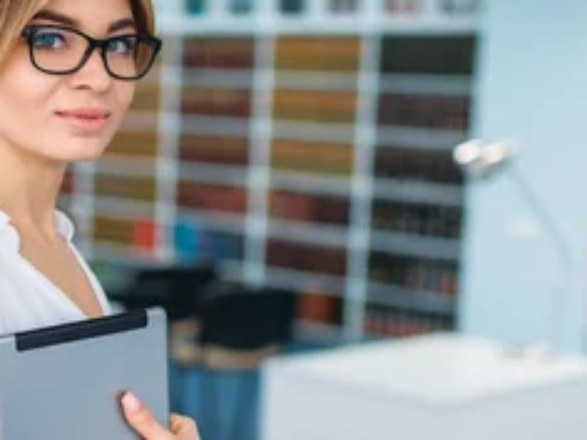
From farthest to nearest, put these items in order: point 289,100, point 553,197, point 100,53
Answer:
point 289,100 > point 553,197 > point 100,53

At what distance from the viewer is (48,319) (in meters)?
1.18

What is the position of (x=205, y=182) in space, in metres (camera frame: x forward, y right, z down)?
(9.97, -0.66, -0.28)

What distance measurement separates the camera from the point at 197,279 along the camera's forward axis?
7.50m

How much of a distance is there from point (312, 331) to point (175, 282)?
2.22m

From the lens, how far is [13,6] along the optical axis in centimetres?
112

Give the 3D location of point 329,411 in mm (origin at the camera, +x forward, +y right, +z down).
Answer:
(3893, 106, 561)

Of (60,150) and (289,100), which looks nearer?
(60,150)

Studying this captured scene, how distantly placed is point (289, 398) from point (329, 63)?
5529mm

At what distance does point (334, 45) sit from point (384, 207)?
1.17 metres

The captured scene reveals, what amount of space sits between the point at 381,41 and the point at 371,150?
725 mm

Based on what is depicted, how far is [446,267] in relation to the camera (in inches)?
349

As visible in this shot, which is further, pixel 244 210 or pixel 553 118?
pixel 244 210

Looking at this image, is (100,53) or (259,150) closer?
(100,53)

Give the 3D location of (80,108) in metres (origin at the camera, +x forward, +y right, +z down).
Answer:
(1.17, -0.19, -0.10)

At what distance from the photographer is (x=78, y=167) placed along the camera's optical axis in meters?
10.9

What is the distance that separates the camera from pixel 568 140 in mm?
7786

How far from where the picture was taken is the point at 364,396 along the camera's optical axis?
381cm

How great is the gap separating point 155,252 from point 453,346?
19.0 feet

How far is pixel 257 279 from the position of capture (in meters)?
9.66

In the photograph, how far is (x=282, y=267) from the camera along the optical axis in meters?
9.53

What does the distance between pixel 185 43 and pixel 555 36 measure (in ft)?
10.6

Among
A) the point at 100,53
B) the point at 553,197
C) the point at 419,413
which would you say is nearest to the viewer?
the point at 100,53
